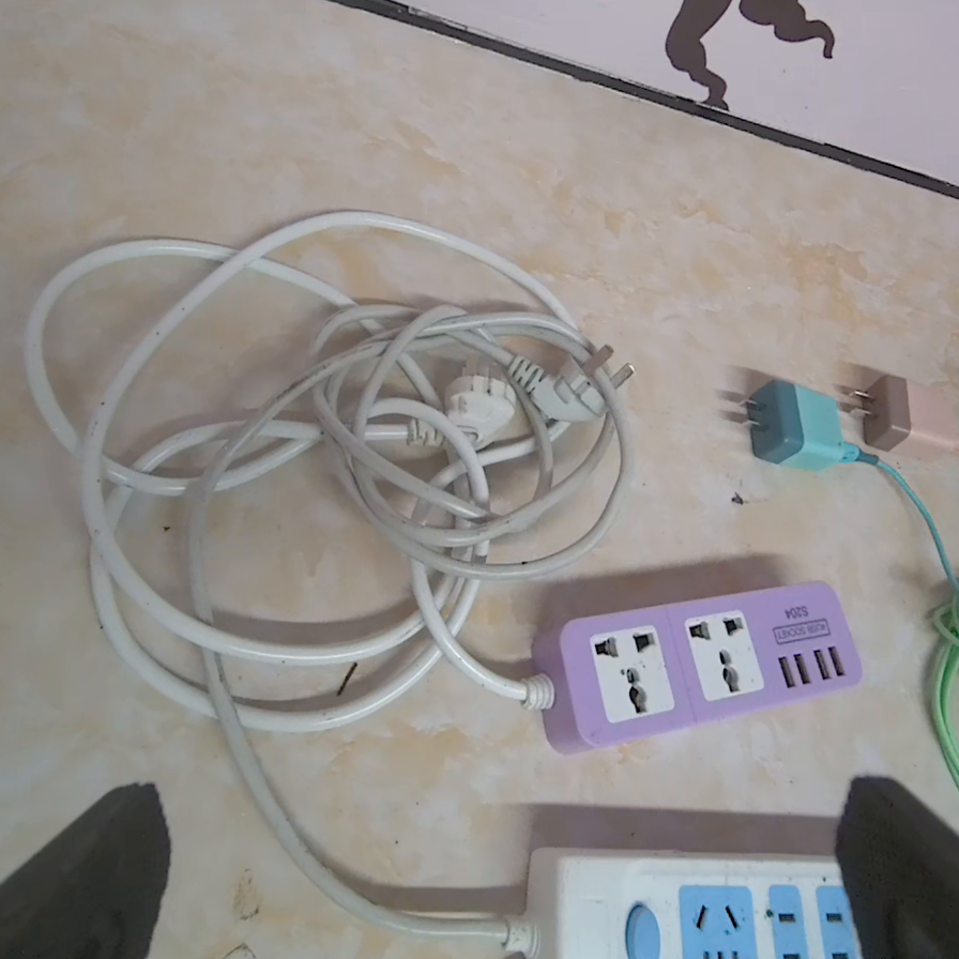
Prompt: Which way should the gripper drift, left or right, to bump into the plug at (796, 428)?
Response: Right.

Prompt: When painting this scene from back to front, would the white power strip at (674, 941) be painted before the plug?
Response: No.

